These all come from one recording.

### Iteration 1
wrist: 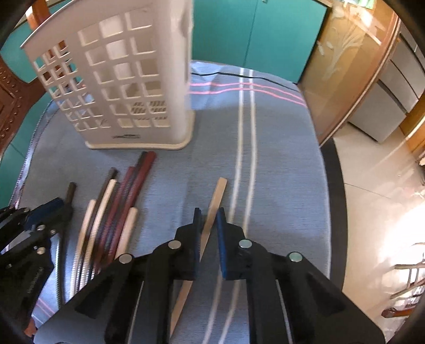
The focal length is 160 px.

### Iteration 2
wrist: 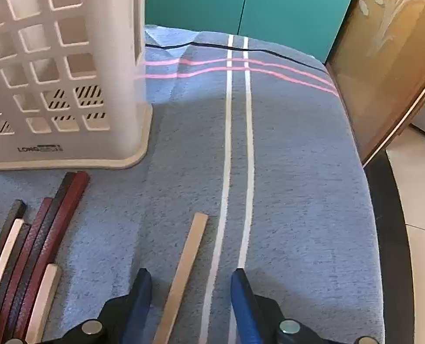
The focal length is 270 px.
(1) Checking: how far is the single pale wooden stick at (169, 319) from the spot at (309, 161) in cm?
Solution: 12.3
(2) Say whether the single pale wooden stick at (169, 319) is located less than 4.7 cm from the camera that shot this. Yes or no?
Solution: No
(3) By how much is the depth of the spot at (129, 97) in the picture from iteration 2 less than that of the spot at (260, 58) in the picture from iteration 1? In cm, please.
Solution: 77.9
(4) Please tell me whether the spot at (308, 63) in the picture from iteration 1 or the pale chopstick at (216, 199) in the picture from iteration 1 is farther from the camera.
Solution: spot at (308, 63) in the picture from iteration 1
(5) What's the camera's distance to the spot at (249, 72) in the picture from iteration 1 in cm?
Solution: 20.5
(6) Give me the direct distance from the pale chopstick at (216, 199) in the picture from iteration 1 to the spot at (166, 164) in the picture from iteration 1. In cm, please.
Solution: 5.8
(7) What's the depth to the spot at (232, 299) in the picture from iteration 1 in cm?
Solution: 9.7
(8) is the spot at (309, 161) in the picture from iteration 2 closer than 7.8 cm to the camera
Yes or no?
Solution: No
